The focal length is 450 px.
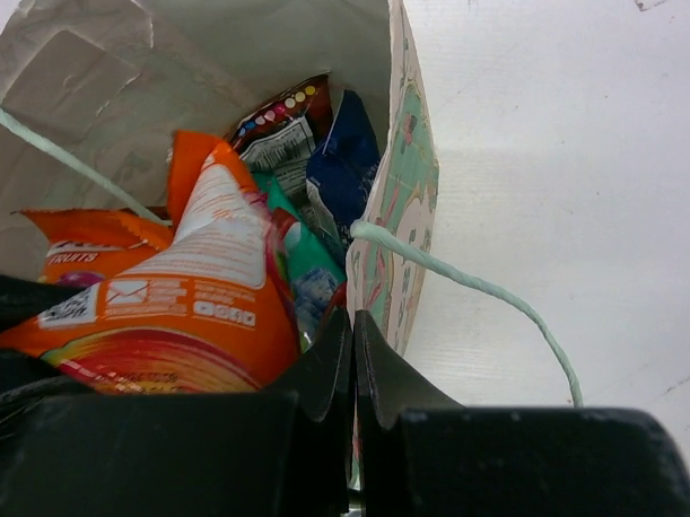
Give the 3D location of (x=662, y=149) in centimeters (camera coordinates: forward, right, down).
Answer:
(35.6, 26.2, -9.0)

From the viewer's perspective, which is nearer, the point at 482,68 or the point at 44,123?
the point at 44,123

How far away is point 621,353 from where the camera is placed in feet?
1.195

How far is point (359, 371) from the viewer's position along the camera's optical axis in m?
0.093

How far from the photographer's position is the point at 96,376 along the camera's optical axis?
0.327ft

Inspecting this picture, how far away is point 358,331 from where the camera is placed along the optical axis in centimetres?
12.1

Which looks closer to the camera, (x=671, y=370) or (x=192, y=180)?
(x=192, y=180)

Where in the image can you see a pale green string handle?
(473,285)

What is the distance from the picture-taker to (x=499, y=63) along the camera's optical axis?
14.35 inches

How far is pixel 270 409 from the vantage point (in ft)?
0.110

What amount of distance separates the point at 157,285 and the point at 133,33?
13.2 centimetres

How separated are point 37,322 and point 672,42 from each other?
0.461 m

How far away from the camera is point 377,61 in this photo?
21.6 cm

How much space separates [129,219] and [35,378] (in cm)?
7.0

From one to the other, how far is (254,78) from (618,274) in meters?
0.323

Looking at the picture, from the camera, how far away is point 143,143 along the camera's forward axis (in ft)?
0.786

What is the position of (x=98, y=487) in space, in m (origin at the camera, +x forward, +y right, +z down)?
(0.030, -0.017, 0.015)

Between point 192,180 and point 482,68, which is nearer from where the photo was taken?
point 192,180
